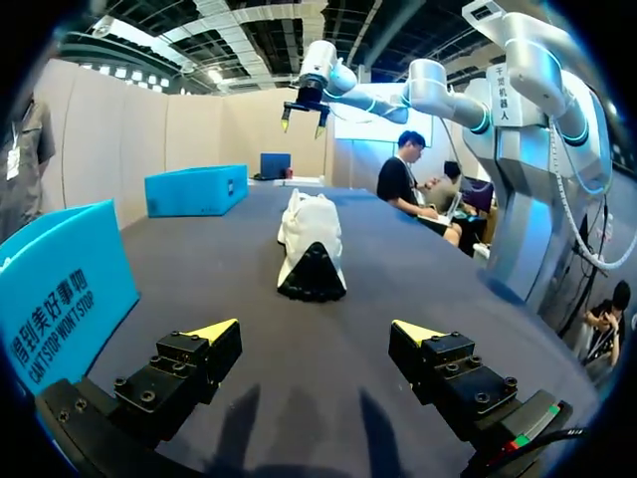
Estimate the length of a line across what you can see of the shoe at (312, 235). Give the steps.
True span ≈ 12.8 cm
Edge pixels: (312, 196), (312, 301)
Span in the image = 301 − 196 = 105 px
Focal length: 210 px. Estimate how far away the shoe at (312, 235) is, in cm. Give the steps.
Distance from the camera = focal length × true span ÷ span in the image = 210 × 12.8 ÷ 105 = 25.6 cm
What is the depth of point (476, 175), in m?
2.106
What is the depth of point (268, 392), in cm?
13.8
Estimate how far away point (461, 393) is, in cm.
4.0
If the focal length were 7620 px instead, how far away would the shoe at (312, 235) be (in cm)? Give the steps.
Distance from the camera = focal length × true span ÷ span in the image = 7620 × 12.8 ÷ 105 = 928.9 cm
